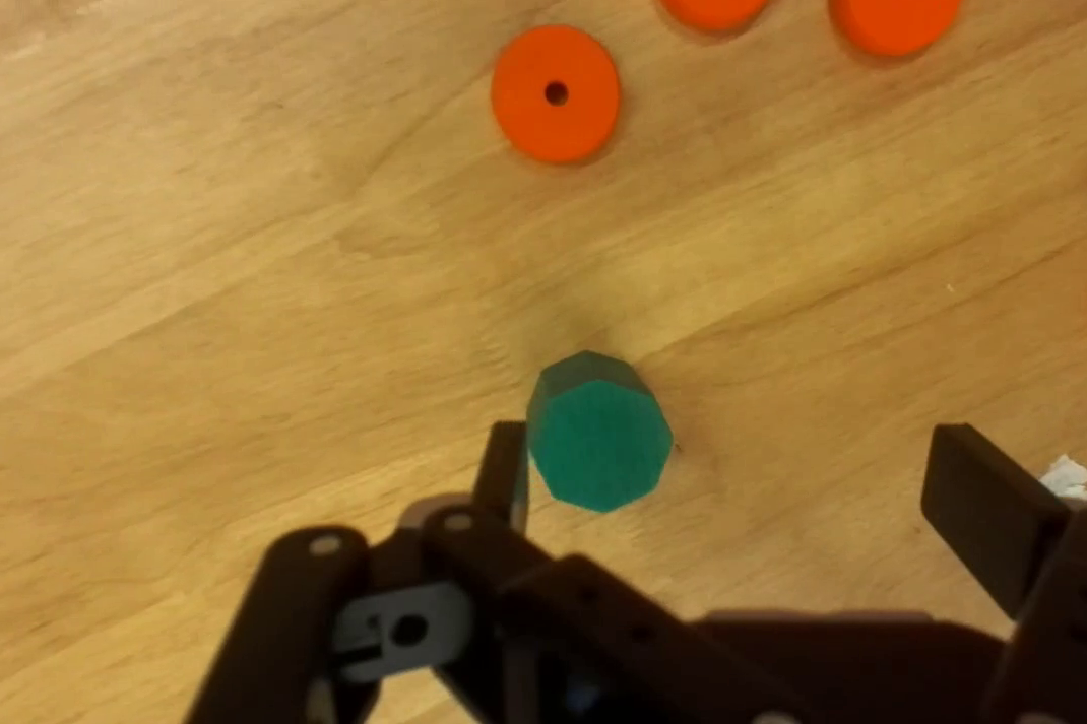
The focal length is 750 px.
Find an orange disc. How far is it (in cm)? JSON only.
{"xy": [554, 72], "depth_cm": 20.9}
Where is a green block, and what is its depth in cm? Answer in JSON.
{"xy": [598, 428], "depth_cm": 20.1}
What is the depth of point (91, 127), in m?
0.208
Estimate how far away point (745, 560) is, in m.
0.257
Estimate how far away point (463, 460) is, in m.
0.239
